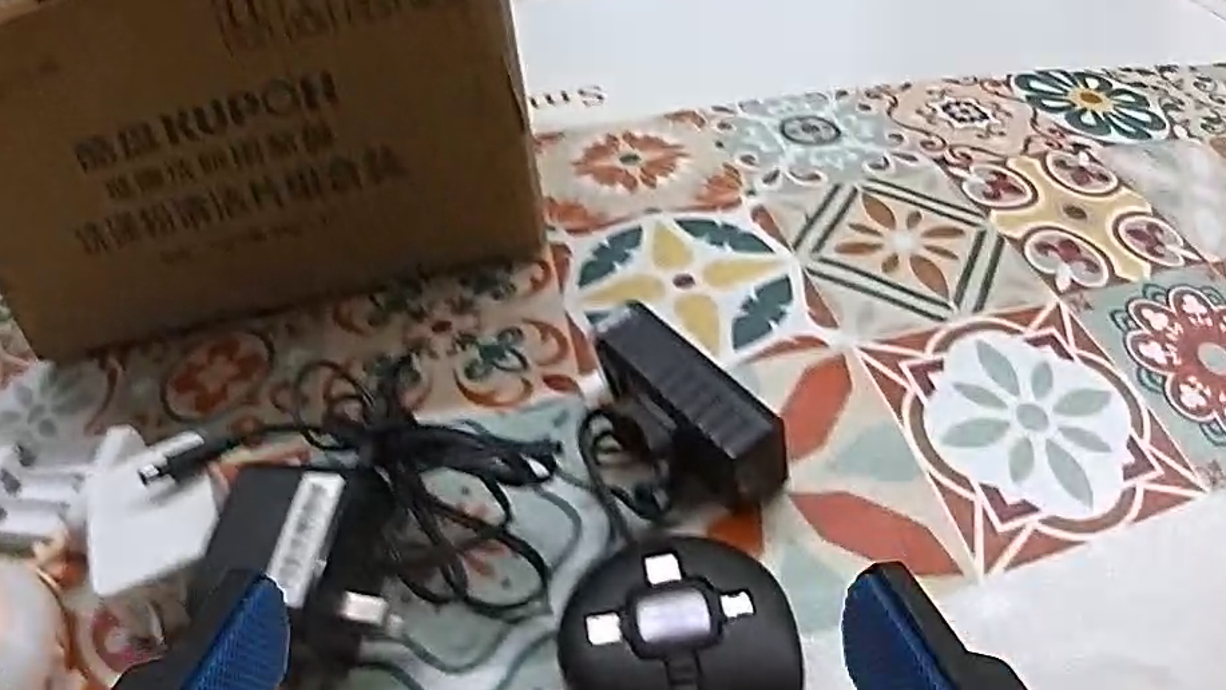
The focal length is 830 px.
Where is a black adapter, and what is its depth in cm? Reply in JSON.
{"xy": [679, 413], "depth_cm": 21.8}
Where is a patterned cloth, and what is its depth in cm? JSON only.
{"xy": [1028, 310], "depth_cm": 26.3}
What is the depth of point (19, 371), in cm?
32.1
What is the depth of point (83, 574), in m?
0.231
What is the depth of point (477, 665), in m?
0.197
